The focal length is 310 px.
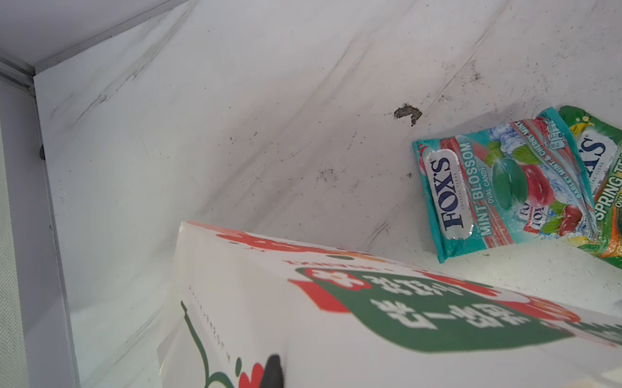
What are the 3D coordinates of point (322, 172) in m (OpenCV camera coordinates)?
(0.013, -0.025, 0.408)

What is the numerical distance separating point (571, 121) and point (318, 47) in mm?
302

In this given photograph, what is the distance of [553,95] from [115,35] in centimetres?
60.8

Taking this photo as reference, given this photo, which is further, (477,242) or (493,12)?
(493,12)

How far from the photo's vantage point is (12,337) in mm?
263

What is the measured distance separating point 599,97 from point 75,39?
732 mm

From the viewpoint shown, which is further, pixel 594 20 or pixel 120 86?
pixel 120 86

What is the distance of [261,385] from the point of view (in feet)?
0.26

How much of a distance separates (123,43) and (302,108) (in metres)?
0.31

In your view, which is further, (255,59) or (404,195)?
(255,59)

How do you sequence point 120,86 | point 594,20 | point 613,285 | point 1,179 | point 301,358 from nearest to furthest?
point 301,358 < point 1,179 < point 613,285 < point 594,20 < point 120,86

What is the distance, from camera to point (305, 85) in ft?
1.40

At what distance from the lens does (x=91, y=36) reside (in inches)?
19.34

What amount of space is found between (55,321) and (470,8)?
0.68m

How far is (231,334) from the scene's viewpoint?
0.12 m

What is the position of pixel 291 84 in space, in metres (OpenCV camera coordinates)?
(-0.029, -0.139, 0.429)

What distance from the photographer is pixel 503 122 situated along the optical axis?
39.0cm

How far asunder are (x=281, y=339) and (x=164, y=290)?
0.39m

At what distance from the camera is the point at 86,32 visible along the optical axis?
490 millimetres

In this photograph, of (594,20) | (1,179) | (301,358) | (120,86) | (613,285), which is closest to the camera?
(301,358)

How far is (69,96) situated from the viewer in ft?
1.55

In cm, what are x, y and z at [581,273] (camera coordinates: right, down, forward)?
(28.6, 7.9, 36.1)

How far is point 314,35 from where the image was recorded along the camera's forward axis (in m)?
0.43
